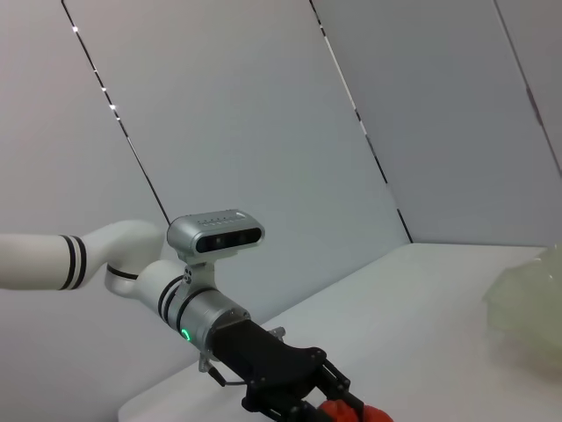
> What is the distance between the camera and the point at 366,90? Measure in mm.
It's roughly 925 mm from the lens.
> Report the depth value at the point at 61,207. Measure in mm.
Looks like 832 mm.
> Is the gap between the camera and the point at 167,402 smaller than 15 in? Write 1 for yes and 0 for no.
0
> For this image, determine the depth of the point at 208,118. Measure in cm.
The depth is 90.5 cm.
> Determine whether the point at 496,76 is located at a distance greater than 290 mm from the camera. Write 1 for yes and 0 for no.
1
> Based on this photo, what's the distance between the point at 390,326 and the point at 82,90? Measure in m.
I'd say 0.585 m.
